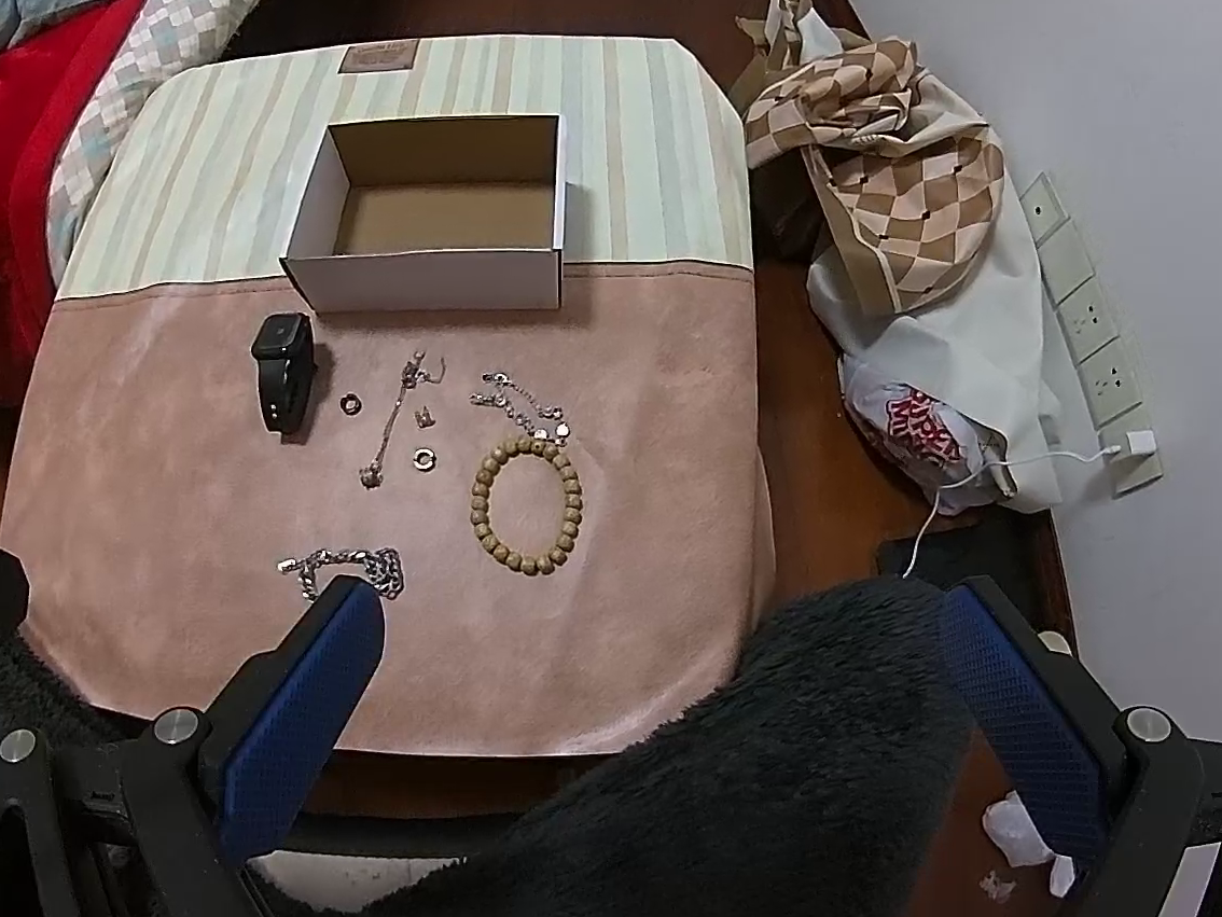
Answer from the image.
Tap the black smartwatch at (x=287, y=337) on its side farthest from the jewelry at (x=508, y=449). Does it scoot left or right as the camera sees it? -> right
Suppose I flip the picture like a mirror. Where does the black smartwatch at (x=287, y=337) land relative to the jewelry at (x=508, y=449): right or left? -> right
